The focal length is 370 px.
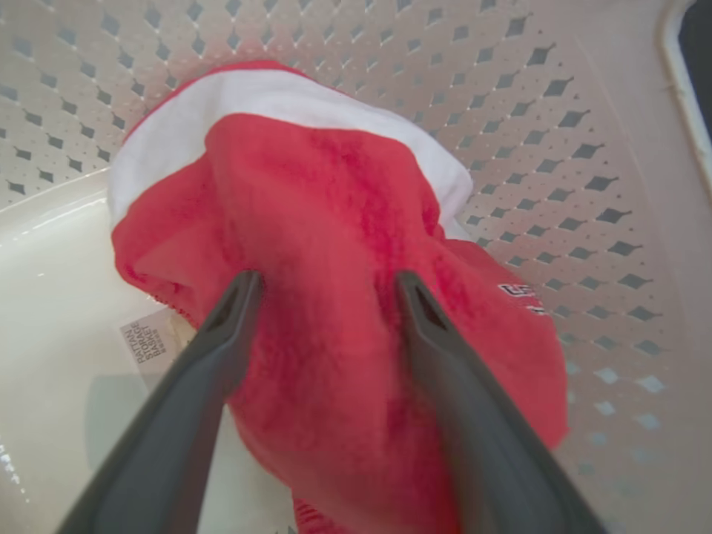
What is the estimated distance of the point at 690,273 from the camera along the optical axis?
0.371 feet

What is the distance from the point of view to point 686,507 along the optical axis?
0.355 feet

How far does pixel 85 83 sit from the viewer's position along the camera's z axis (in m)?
0.119

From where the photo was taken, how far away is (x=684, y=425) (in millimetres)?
117

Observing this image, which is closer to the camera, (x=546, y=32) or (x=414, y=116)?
(x=546, y=32)

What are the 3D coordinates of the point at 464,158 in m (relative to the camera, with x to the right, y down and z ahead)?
(0.049, -0.049, 0.163)

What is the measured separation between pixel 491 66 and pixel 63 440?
0.828 ft

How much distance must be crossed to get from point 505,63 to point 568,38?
0.021 metres

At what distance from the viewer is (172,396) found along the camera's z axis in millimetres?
65

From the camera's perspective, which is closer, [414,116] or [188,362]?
[188,362]

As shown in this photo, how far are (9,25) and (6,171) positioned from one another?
0.069 meters

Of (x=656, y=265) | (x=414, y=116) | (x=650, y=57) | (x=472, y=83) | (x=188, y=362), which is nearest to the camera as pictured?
(x=188, y=362)

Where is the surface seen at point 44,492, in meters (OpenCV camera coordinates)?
(-0.147, 0.107, 0.161)

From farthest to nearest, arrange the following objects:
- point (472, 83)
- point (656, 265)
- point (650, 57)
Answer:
point (472, 83)
point (656, 265)
point (650, 57)

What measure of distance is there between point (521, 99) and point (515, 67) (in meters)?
0.012

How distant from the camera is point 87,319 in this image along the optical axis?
17.5cm

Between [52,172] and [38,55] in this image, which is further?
[52,172]

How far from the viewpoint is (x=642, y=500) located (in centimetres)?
11.8

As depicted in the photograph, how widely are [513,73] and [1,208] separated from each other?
21.6 centimetres

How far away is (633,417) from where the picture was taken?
131 mm

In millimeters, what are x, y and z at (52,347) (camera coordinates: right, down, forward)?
(-149, 40, 169)

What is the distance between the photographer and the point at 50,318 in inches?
6.67

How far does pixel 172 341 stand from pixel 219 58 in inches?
5.39
